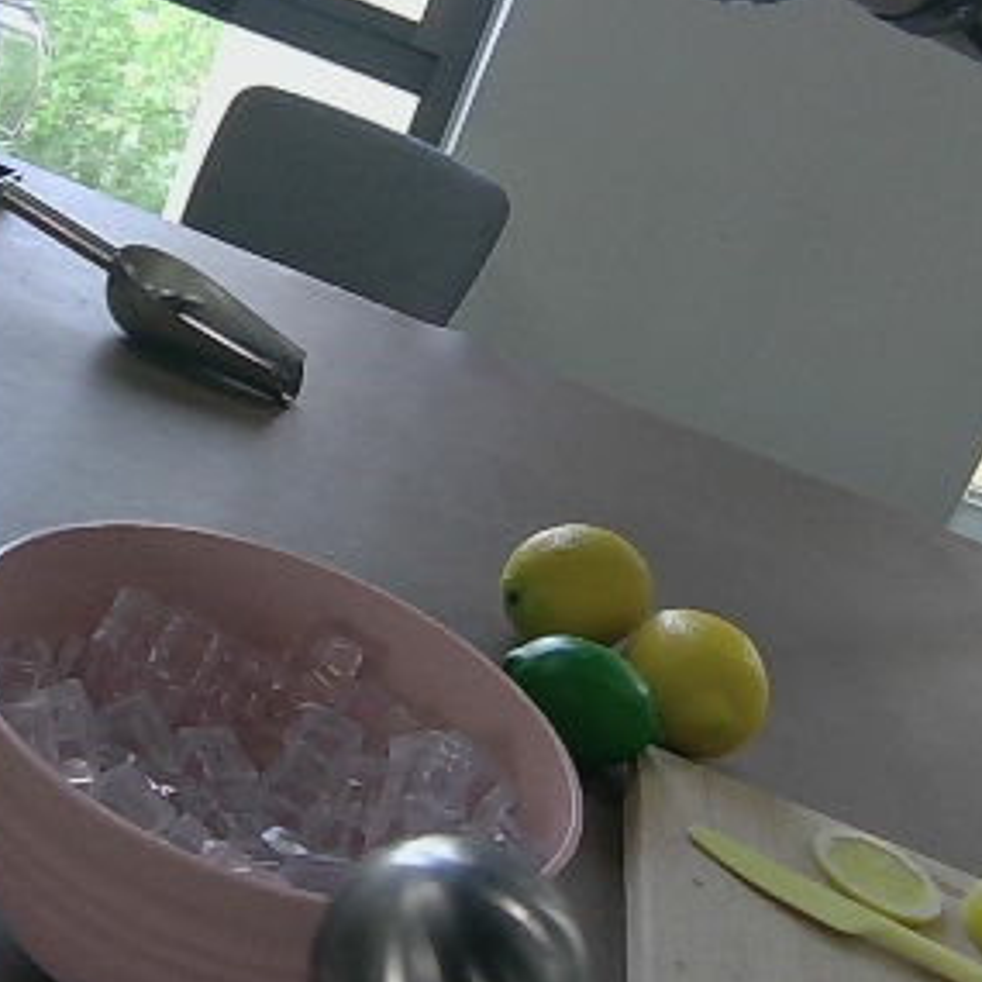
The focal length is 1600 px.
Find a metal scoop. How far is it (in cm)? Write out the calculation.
Location: (170, 308)
Endpoints: (2, 195), (298, 392)
Size in the image = sqrt((298 - 2)^2 + (392 - 195)^2) = 356 px
Actual size: about 23.7 cm
Depth = focal length * actual size / size in the image = 1600 * 23.7 / 356 = 106.5 cm
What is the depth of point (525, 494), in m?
1.033
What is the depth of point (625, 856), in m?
0.651
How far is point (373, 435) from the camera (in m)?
1.035
